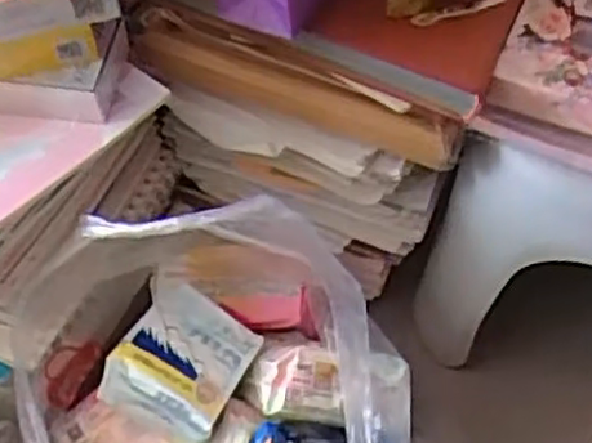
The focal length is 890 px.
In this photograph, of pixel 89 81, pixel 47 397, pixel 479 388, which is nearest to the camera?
pixel 89 81

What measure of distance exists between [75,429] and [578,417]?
17.45 inches

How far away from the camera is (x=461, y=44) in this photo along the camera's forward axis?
608mm

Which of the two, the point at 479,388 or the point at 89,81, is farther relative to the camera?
the point at 479,388

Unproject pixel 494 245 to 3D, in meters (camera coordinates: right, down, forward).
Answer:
(0.147, 0.017, 0.657)

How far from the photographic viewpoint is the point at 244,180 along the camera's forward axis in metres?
0.742

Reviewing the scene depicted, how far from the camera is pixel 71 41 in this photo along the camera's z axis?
0.563 metres

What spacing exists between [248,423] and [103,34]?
0.286 meters

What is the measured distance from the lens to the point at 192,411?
62.6 centimetres

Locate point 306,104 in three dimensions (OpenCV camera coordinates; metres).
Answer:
(0.008, -0.084, 0.633)

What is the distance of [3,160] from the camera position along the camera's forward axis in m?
0.581

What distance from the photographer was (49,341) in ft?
2.188

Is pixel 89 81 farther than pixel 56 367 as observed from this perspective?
No

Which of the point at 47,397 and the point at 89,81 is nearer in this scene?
the point at 89,81

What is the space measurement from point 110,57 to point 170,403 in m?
0.241

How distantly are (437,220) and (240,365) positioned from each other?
0.196 meters

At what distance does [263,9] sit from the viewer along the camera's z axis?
0.565m

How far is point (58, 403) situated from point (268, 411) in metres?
0.168

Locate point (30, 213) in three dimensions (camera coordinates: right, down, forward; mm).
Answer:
(-169, -6, 577)

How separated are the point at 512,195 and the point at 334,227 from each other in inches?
6.29

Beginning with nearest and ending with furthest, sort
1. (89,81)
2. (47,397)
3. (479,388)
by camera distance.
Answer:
(89,81), (47,397), (479,388)

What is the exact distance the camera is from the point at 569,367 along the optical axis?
2.651 ft

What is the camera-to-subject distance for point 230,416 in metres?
0.657
